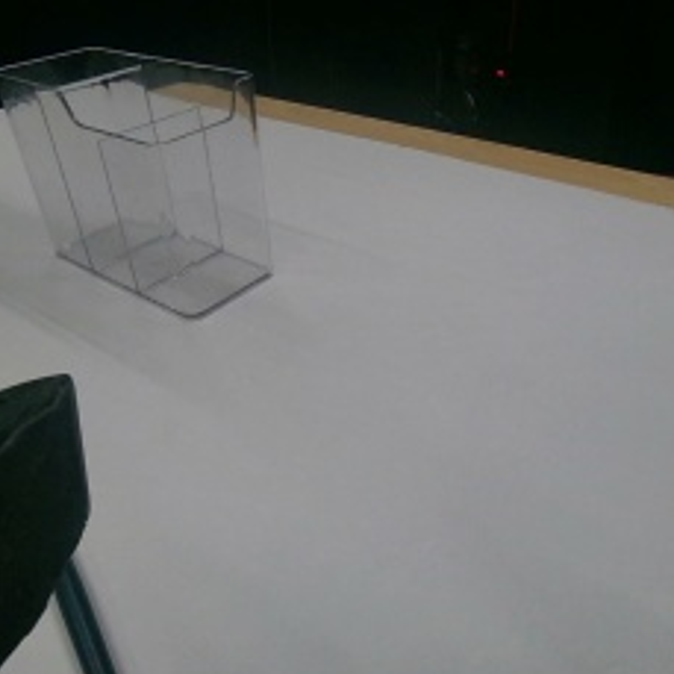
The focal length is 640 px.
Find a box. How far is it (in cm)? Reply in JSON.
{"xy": [139, 178], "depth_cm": 27.2}
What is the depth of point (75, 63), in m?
0.340
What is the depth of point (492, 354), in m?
0.282
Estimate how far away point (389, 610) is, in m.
0.185
